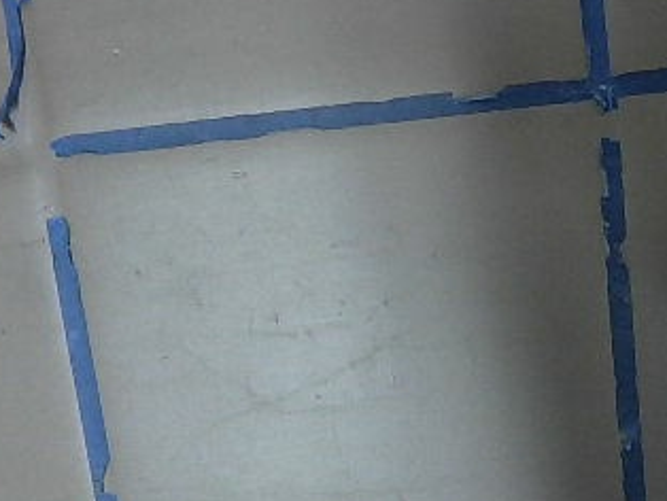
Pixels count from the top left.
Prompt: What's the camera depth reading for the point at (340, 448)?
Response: about 45.2 centimeters

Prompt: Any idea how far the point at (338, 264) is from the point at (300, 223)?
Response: about 2.4 centimeters

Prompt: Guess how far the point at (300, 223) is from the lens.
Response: about 43.1 centimeters

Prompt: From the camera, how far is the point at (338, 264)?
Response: about 43.3 centimeters

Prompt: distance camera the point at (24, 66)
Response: about 42.7 centimeters

